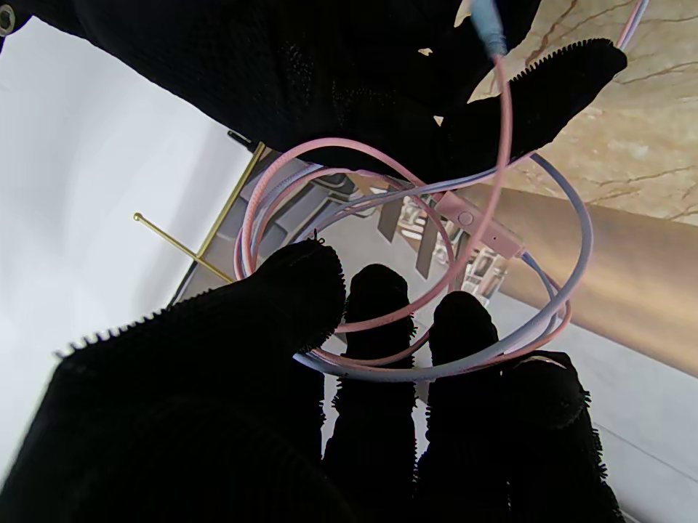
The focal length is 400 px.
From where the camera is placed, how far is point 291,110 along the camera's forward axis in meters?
0.116

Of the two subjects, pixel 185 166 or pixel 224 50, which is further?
pixel 185 166

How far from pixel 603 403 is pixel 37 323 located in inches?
67.07

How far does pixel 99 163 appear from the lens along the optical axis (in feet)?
4.502

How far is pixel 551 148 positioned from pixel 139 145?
1.399m

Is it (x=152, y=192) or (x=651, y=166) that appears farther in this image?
(x=152, y=192)

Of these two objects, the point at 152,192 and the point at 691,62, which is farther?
the point at 152,192

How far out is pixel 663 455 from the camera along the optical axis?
13.76 inches

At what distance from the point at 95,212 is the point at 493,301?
1.406 m

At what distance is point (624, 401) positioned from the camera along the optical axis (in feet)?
1.259

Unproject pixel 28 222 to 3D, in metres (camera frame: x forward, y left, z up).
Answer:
(1.333, 1.023, 0.123)

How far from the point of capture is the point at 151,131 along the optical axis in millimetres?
1410

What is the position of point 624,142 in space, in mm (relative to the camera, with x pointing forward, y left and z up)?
(314, -226, 98)

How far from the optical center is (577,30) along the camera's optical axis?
245 mm

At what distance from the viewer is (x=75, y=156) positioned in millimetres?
1334

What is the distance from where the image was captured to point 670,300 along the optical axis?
38.7cm

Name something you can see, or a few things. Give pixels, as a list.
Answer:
- plug [487,33]
- inline remote [485,226]
